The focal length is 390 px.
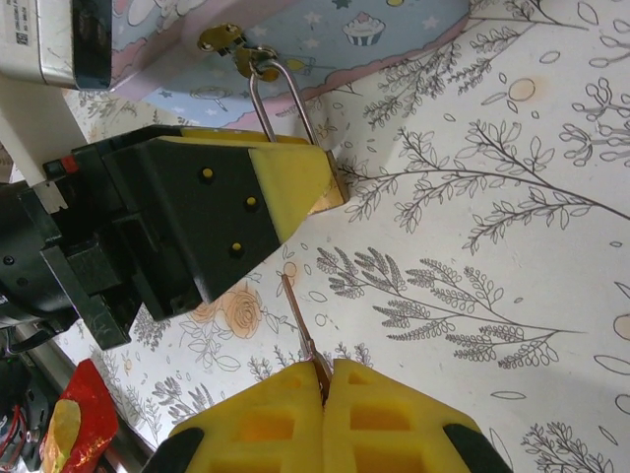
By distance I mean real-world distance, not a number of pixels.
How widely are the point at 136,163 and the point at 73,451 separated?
263 mm

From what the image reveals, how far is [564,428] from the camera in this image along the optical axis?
12.2 centimetres

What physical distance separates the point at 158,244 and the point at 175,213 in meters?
0.015

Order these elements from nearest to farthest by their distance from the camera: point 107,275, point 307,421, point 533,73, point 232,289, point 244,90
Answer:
point 307,421
point 107,275
point 533,73
point 244,90
point 232,289

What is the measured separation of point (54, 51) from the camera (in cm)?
12.3

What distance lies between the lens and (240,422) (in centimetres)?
6.9

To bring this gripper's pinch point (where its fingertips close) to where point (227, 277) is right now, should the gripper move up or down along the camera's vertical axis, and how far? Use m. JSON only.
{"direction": "up", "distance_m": 0.021}

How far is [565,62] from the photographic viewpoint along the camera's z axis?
5.38 inches

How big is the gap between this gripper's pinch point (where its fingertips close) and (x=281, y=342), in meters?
0.110

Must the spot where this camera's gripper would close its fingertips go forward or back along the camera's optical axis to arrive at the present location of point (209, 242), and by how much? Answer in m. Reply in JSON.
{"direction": "forward", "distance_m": 0.038}

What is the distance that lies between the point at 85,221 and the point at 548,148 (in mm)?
162

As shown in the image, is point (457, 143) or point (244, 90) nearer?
point (457, 143)

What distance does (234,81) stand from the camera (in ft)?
0.633

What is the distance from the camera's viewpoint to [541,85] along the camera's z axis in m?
0.140

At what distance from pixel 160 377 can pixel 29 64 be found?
0.671 feet

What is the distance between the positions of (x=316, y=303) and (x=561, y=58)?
0.141 m

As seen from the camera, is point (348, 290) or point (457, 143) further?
point (348, 290)

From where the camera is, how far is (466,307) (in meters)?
0.146

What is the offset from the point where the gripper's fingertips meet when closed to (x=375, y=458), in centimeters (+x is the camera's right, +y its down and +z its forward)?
(0.8, -0.1, -3.5)

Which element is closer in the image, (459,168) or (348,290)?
(459,168)

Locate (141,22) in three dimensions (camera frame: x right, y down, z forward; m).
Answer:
(-0.085, -0.103, 0.184)

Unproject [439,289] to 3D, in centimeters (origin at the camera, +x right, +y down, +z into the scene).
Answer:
(4.9, 2.1, 15.3)

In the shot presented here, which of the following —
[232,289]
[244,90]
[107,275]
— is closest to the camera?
[107,275]

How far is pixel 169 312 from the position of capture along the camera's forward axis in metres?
0.140

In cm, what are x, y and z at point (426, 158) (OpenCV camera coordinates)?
(4.7, -3.3, 16.4)

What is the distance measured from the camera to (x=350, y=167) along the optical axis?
0.617 ft

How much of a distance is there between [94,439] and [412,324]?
25.4cm
